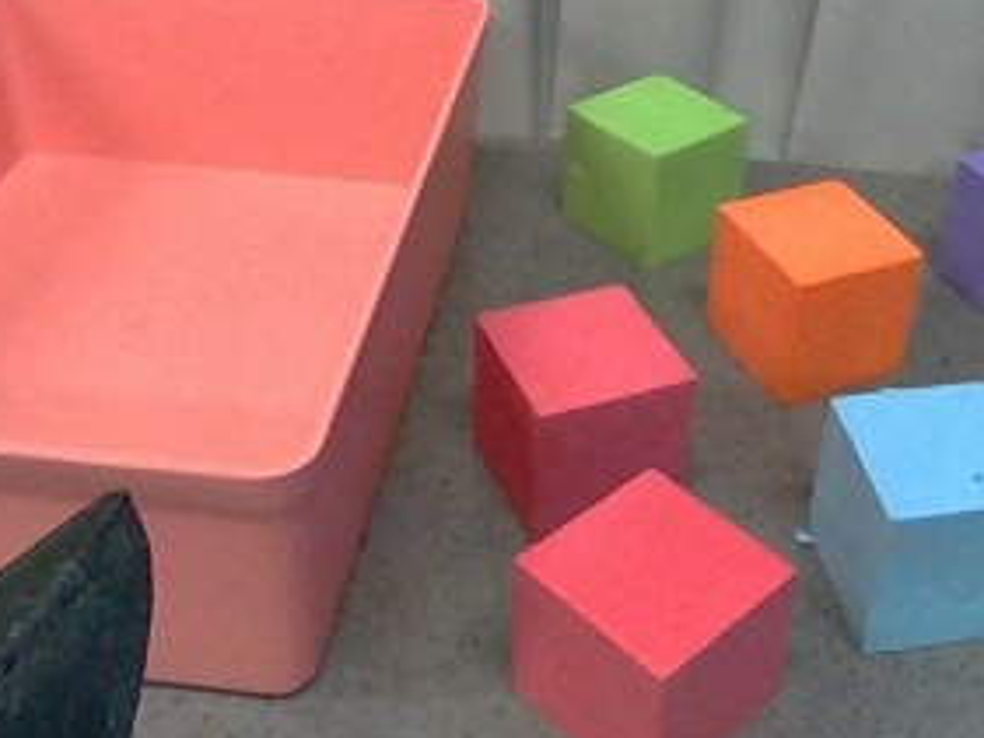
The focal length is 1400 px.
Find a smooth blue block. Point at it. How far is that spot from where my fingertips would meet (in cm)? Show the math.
Where the fingertips would meet: pixel (733, 547), depth ~ 10.2 cm
Smooth blue block: pixel (933, 498), depth ~ 43.0 cm
Ahead = object depth - fingertip depth = 43.0 - 10.2 = 32.8 cm
Right of the fingertips ~ 9.5 cm
Down from the fingertips ~ 4.5 cm
Total distance = sqrt(ahead**2 + right**2 + down**2) = sqrt(32.8**2 + 9.5**2 + 4.5**2) = 34.4 cm
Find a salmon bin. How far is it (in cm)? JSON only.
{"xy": [99, 229], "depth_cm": 63.8}
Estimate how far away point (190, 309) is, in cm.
59.0
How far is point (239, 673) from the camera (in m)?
0.416
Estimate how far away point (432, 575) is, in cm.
47.2
